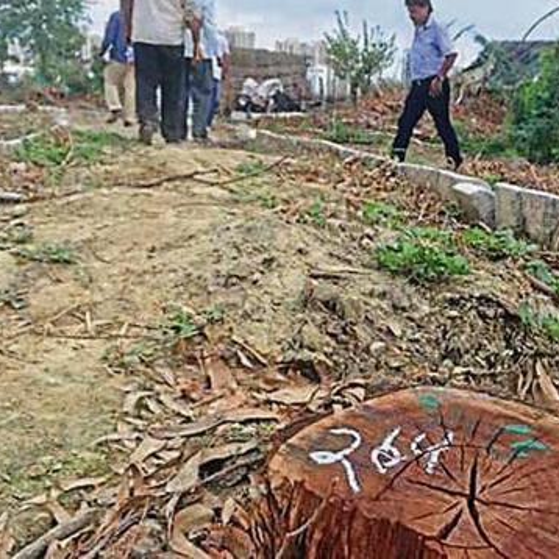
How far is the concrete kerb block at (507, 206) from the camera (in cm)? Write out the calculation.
Endpoints: (507, 183), (508, 229)
True size ~ 25.9 cm
Size in pixels = sqrt((508 - 507)**2 + (229 - 183)**2) = 46 px
Focal length ~ 990 px
Depth = focal length * true size / size in pixels = 990 * 25.9 / 46 = 557.4 cm
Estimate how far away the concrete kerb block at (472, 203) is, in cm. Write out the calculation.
Endpoints: (452, 185), (493, 224)
True size ~ 33.5 cm
Size in pixels = sqrt((493 - 452)**2 + (224 - 185)**2) = 57 px
Depth = focal length * true size / size in pixels = 990 * 33.5 / 57 = 581.8 cm
